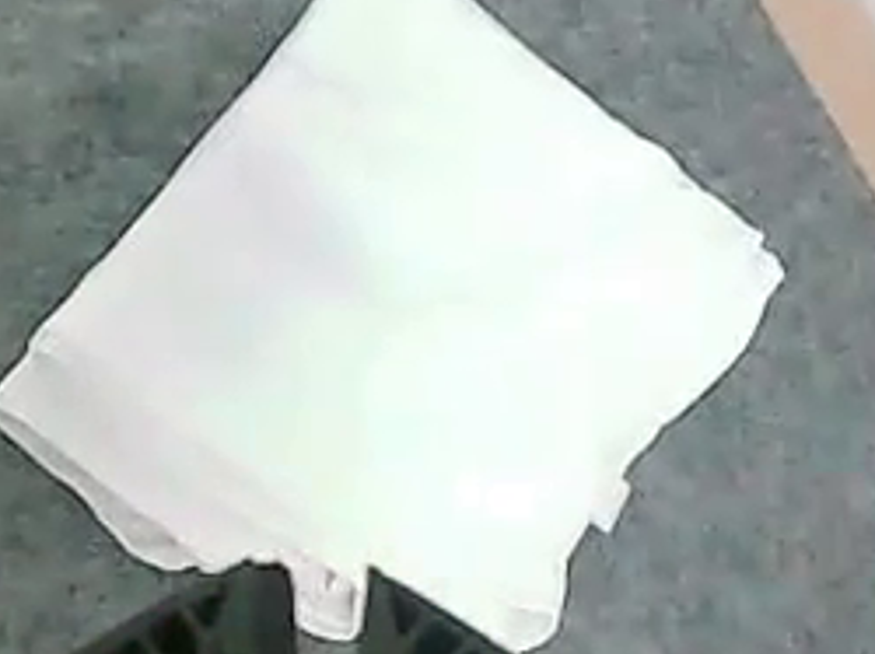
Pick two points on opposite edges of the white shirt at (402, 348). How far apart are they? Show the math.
Real span ≈ 14.1 cm
Edges: (178, 169), (615, 518)
Apparent span = √((615 − 178)² + (518 − 169)²) = 559 px
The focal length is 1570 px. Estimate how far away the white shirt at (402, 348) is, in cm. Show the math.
Distance from the camera = focal length × real span ÷ apparent span = 1570 × 14.1 ÷ 559 = 39.6 cm
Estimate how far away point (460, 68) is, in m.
0.428
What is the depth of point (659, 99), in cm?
46.8
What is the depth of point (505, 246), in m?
0.412
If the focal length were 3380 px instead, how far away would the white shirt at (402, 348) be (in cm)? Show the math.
Distance from the camera = focal length × real span ÷ apparent span = 3380 × 14.1 ÷ 559 = 85.3 cm
